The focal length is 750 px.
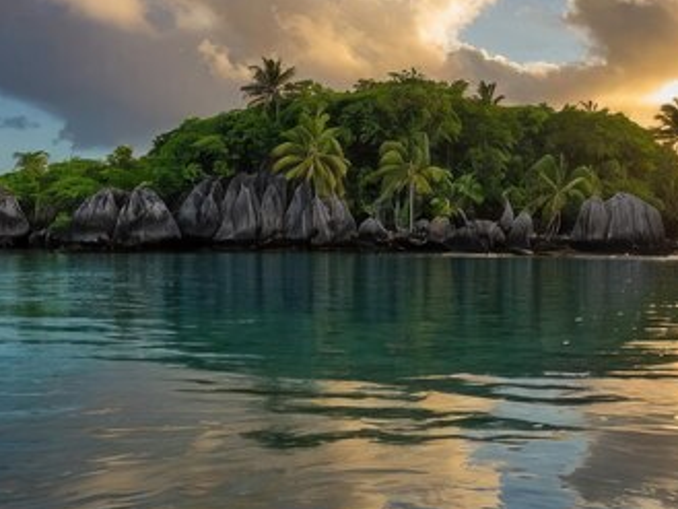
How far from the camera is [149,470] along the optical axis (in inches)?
240

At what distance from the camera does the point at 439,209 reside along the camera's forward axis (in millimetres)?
68633

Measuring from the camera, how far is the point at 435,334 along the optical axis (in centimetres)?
1550

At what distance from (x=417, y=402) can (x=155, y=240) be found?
63.0 meters

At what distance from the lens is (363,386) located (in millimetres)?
10046

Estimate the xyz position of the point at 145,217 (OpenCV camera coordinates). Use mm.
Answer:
(-17951, -3451, 69550)

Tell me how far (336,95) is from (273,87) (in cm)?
680

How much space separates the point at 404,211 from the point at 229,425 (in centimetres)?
6329

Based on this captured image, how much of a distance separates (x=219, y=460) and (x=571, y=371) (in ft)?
21.2

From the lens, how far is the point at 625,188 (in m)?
75.0

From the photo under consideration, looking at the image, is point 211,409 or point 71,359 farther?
point 71,359

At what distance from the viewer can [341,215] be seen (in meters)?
68.2

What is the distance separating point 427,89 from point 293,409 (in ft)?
223

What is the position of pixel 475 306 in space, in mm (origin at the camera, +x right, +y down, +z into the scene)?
(3874, 1464, 21604)

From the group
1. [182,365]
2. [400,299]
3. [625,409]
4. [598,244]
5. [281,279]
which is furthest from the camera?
[598,244]

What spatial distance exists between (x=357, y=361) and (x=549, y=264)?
126 ft

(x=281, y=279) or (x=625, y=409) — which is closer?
(x=625, y=409)

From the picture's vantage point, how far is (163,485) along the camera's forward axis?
18.7 ft

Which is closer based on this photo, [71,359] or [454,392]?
[454,392]

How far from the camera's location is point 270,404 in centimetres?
878

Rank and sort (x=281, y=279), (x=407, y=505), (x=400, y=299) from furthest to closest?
(x=281, y=279) → (x=400, y=299) → (x=407, y=505)

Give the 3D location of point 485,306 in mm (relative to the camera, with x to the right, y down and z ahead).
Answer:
(4168, 1464, 21608)

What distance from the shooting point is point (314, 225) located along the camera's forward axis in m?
68.1
